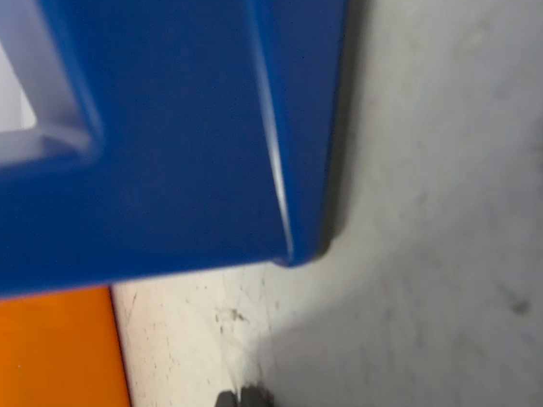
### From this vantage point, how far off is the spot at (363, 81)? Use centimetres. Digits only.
5.7

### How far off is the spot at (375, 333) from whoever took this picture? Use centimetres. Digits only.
6.4

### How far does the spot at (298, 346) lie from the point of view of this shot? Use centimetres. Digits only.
7.9

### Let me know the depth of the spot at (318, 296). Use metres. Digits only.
0.073

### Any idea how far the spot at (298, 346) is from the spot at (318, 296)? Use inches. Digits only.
0.6

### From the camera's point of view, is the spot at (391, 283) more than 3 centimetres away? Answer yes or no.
Yes.

